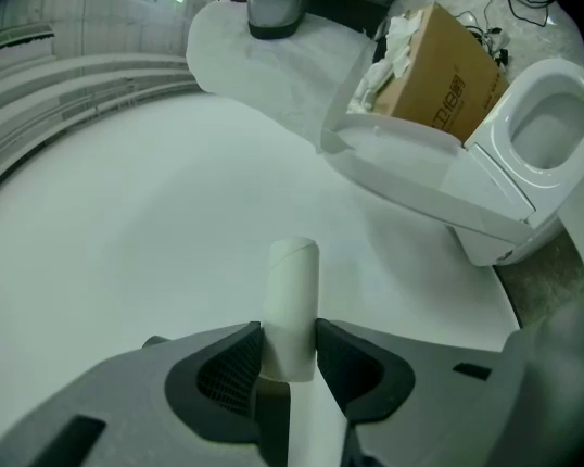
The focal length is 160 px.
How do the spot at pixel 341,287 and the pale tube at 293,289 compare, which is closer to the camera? Looks like the pale tube at 293,289.
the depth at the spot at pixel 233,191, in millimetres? 309 millimetres or so.
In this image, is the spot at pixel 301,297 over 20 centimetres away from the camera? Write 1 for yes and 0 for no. 0
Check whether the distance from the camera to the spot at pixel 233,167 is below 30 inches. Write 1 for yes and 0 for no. 1
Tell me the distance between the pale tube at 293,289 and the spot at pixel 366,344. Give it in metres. Somewhere around 0.059 metres.
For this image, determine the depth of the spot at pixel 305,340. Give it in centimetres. The spot at pixel 305,340 sits about 10.6 centimetres away.
